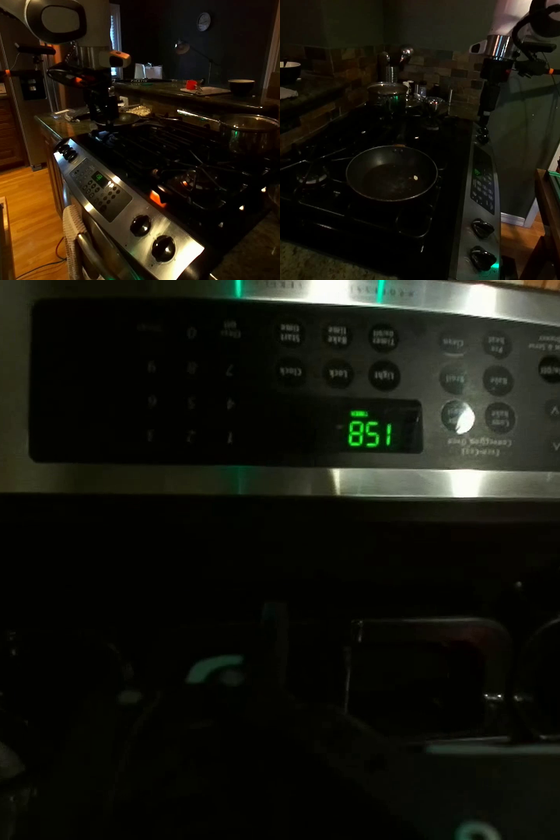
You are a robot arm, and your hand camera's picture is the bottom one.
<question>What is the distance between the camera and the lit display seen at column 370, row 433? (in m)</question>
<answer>0.304 m</answer>
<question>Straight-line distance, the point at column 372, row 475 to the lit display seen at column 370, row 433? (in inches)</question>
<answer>0.9 in</answer>
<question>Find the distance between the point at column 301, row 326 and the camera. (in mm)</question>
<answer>307 mm</answer>
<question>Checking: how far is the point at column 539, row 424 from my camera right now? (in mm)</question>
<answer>311 mm</answer>
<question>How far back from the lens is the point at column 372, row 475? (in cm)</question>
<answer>30.1 cm</answer>
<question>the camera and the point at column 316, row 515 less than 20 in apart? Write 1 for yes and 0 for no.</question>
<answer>1</answer>
